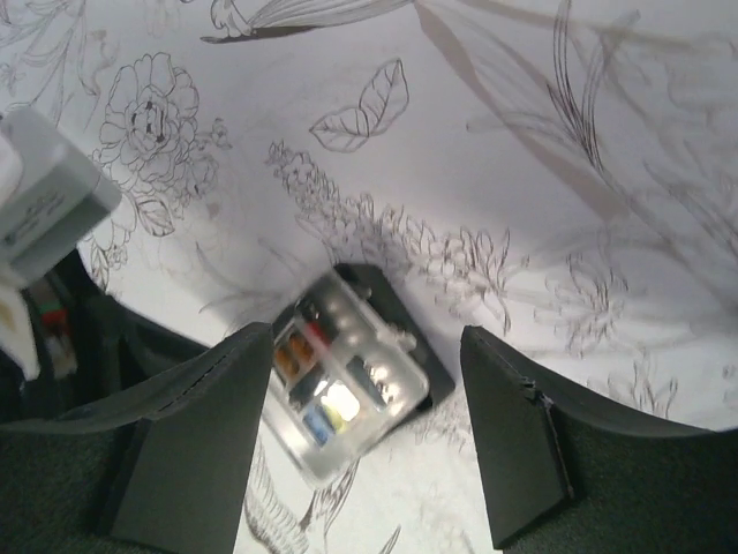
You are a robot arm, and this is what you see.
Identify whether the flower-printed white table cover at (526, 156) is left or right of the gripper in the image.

right

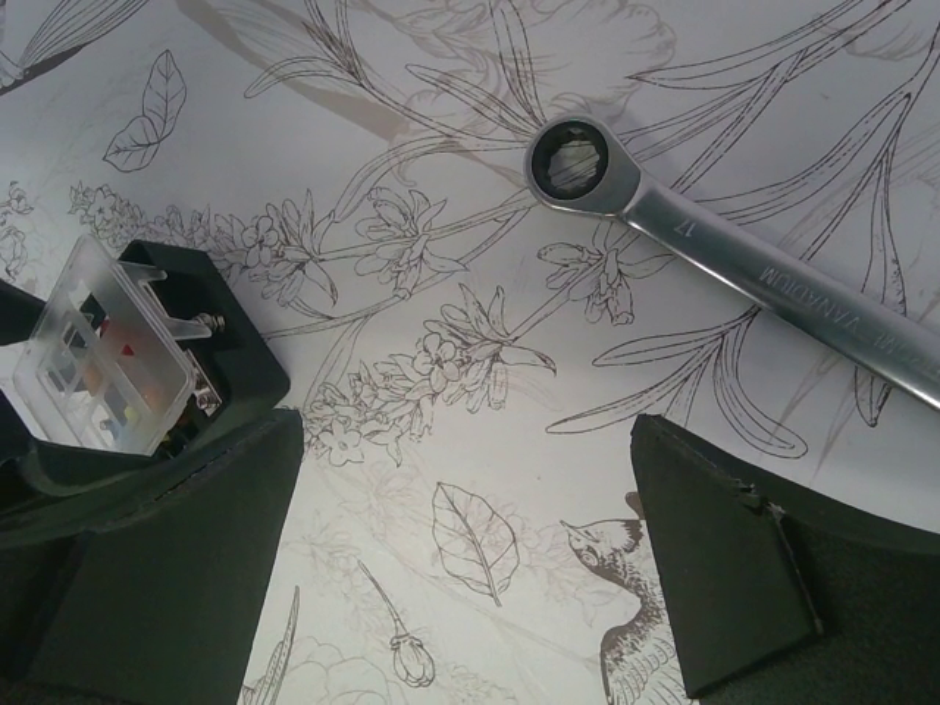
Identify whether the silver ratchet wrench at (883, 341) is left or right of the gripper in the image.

right

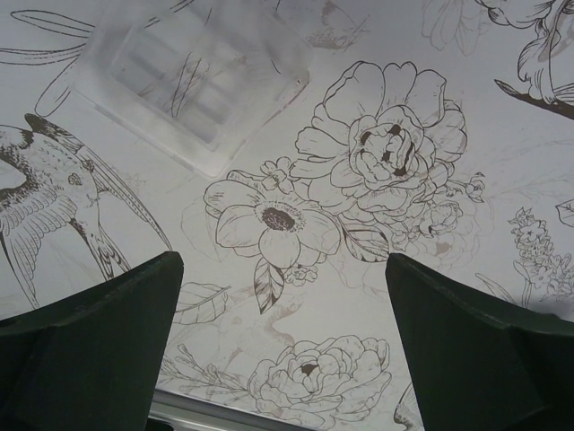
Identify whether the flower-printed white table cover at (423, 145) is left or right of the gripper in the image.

right

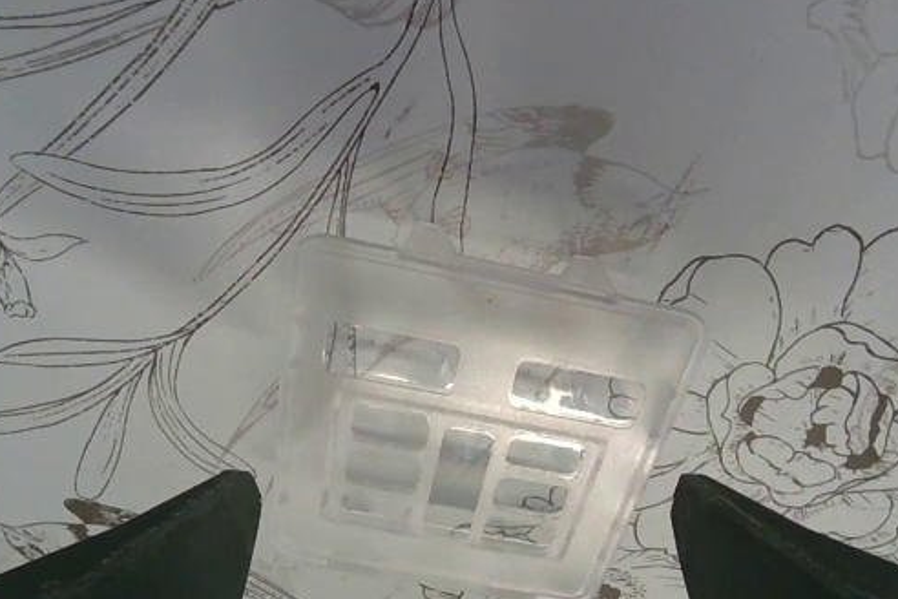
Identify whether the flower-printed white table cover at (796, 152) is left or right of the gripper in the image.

right

